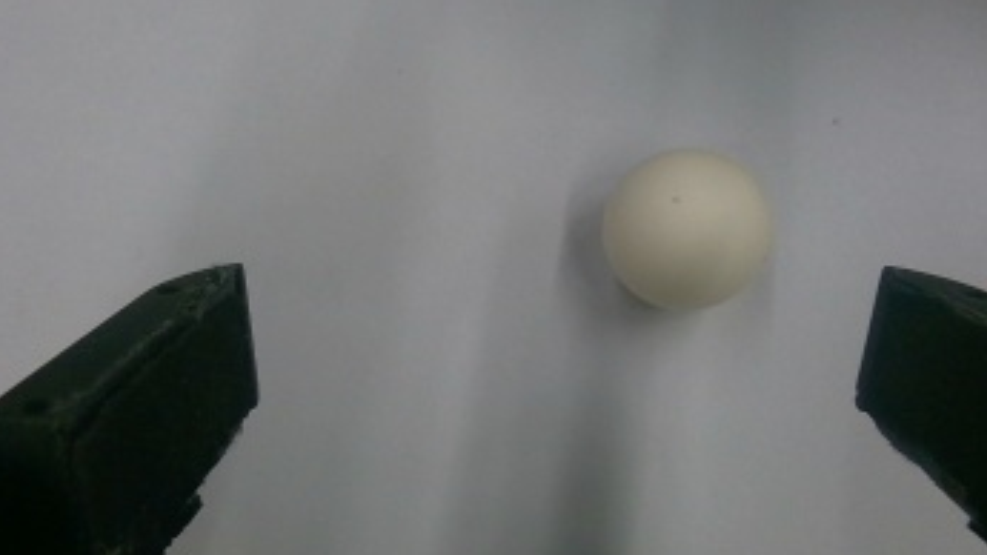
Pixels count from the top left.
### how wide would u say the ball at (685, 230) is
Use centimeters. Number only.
3.8

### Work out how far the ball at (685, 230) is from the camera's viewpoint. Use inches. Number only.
5.4

